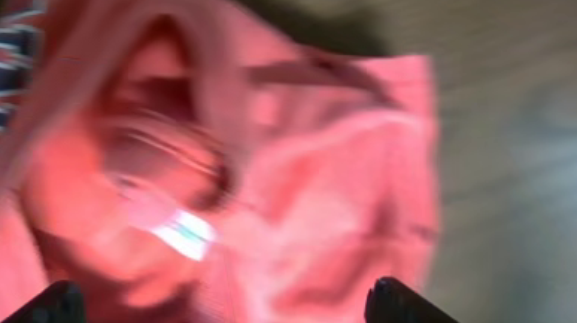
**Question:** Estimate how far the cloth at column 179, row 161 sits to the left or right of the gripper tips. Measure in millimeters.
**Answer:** 16 mm left

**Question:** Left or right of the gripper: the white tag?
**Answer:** Left

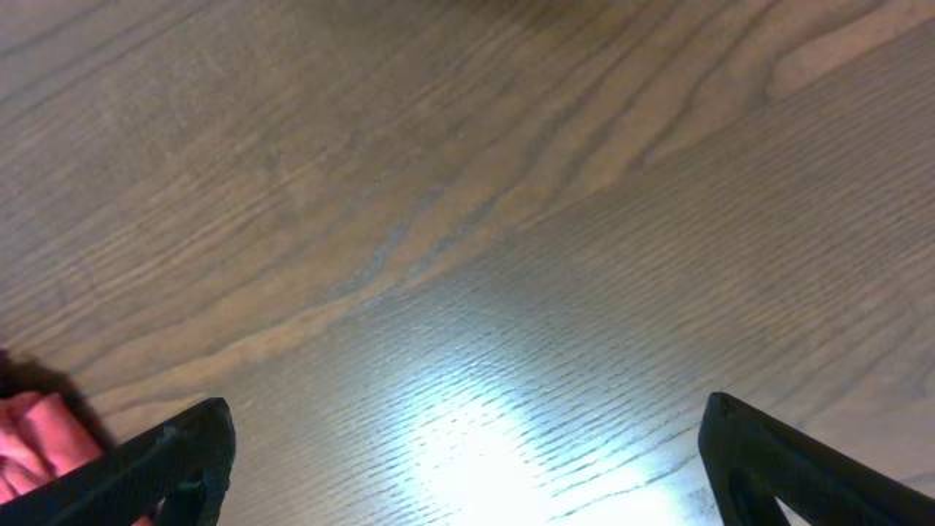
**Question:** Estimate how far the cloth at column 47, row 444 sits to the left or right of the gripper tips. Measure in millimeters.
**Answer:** 258 mm left

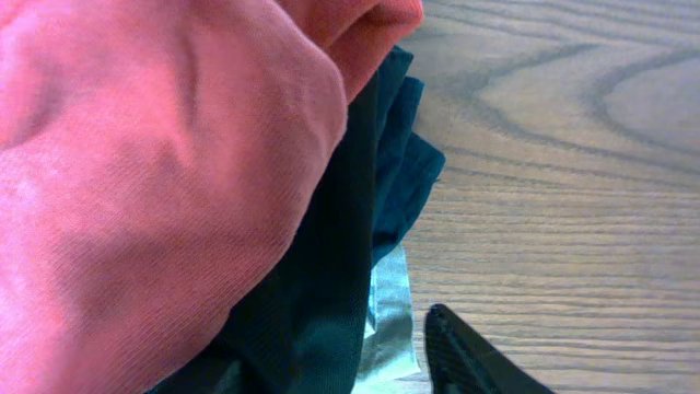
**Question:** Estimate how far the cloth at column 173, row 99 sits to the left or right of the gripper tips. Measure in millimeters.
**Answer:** 32 mm left

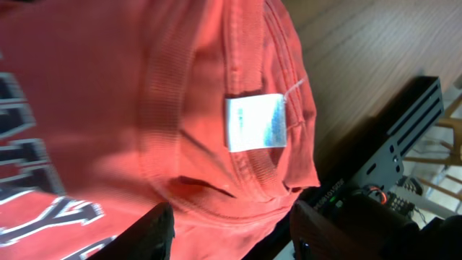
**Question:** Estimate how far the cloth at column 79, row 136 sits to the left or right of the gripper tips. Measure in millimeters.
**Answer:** 77 mm left

